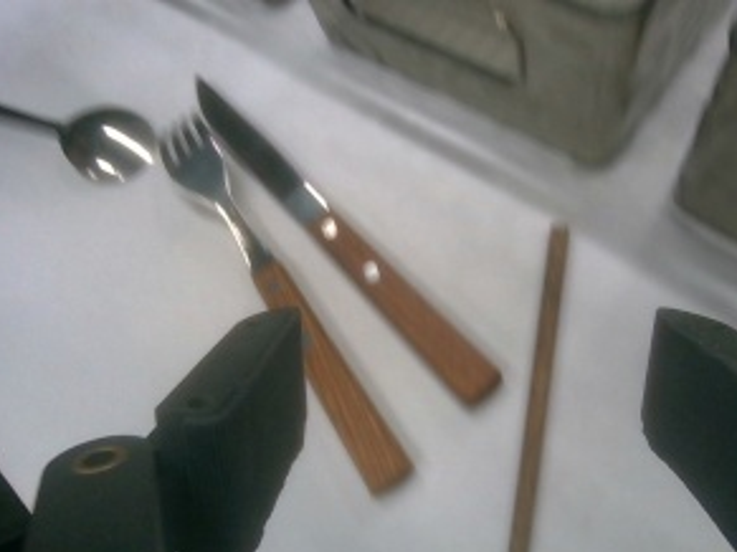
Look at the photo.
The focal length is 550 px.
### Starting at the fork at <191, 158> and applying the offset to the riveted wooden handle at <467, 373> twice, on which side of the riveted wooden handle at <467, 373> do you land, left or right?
Right.

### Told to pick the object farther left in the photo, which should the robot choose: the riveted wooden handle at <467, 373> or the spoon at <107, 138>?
The spoon.

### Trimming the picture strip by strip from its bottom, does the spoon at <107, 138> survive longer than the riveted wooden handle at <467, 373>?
Yes.

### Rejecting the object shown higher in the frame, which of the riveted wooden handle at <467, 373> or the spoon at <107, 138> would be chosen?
The riveted wooden handle.

